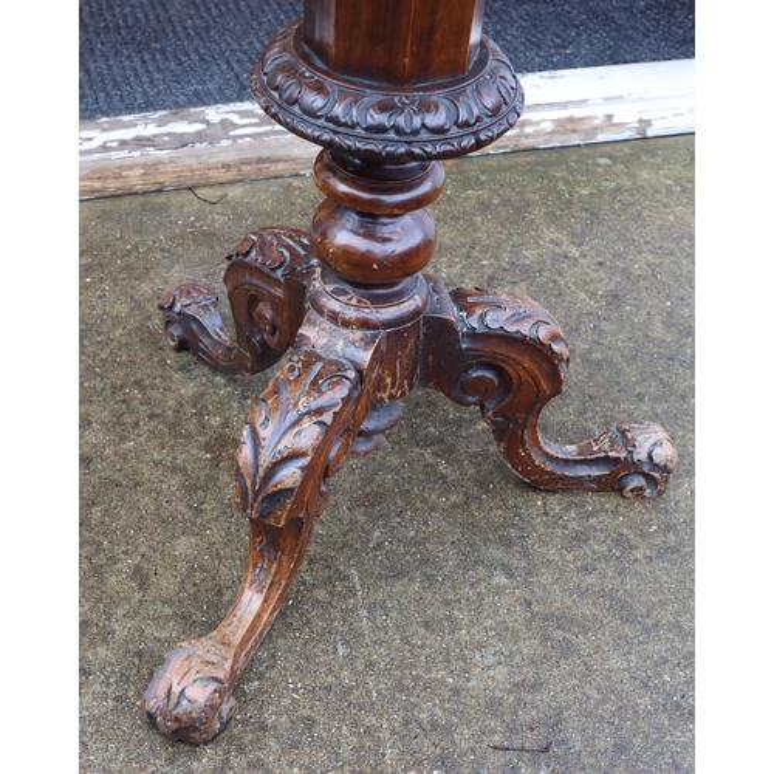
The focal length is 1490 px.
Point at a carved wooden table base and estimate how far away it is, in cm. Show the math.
Location: (369, 341)
Edges: (220, 731), (474, 0)
Apparent size = √((474 − 220)² + (731 − 0)²) = 774 px
Physical size ≈ 54.9 cm
Distance = focal length × physical size ÷ apparent size = 1490 × 54.9 ÷ 774 = 105.7 cm
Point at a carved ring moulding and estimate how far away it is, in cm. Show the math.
Location: (387, 110)
Edges: (254, 92), (517, 116)
Apparent size = √((517 − 254)² + (116 − 92)²) = 264 px
Physical size ≈ 17.0 cm
Distance = focal length × physical size ÷ apparent size = 1490 × 17.0 ÷ 264 = 95.9 cm
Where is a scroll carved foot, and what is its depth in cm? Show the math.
Location: (279, 525)
Edges: (180, 739), (338, 342)
Apparent size = √((338 − 180)² + (739 − 342)²) = 427 px
Physical size ≈ 29.3 cm
Distance = focal length × physical size ÷ apparent size = 1490 × 29.3 ÷ 427 = 102.2 cm
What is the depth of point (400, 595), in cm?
113.3
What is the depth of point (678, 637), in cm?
112.1
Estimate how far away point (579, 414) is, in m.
1.304
